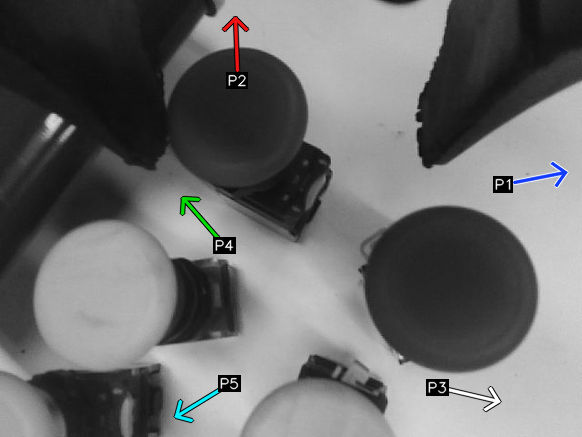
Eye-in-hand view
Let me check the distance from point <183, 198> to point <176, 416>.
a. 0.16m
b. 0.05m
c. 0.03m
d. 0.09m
d.
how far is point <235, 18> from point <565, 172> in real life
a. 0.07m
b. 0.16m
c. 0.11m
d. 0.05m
b.
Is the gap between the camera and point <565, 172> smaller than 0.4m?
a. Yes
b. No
a.
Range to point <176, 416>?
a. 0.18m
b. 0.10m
a.
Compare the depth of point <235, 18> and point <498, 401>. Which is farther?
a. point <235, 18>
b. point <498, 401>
a.
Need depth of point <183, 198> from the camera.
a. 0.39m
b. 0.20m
b.
